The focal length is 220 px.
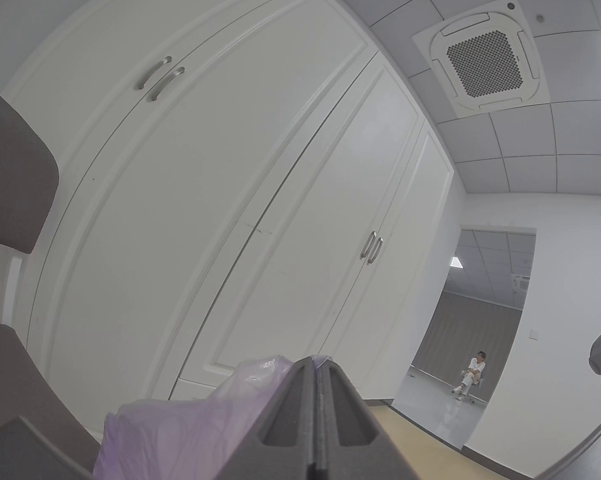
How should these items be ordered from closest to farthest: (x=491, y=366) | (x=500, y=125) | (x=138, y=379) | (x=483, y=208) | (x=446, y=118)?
(x=138, y=379) → (x=500, y=125) → (x=446, y=118) → (x=483, y=208) → (x=491, y=366)

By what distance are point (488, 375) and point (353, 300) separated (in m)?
5.571

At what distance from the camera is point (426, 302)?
6.791 feet

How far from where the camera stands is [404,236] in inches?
33.51

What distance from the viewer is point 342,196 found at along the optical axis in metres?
0.668

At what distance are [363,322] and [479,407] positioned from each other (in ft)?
16.376

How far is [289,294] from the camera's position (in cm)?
60.6

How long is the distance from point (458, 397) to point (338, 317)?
5.056 m

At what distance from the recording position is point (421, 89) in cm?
166.2

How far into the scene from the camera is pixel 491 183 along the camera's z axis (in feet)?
6.571

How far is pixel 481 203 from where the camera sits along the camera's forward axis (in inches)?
86.01

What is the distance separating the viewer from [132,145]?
384 millimetres

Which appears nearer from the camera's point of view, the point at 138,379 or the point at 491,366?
the point at 138,379

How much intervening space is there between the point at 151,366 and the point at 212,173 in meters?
0.491

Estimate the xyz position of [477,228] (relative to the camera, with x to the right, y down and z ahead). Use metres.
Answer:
(2.165, -0.163, 2.169)

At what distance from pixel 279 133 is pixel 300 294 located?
0.455 metres

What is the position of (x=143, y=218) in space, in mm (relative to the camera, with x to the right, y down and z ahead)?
(-339, -49, 413)

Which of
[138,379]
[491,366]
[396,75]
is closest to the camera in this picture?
[138,379]

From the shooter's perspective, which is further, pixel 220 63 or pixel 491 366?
pixel 491 366

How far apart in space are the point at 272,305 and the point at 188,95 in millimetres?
572

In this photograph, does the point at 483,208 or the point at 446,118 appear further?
the point at 483,208

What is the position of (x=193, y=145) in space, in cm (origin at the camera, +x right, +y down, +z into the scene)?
(-24.6, -21.5, 45.0)

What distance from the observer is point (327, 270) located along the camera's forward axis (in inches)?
26.24
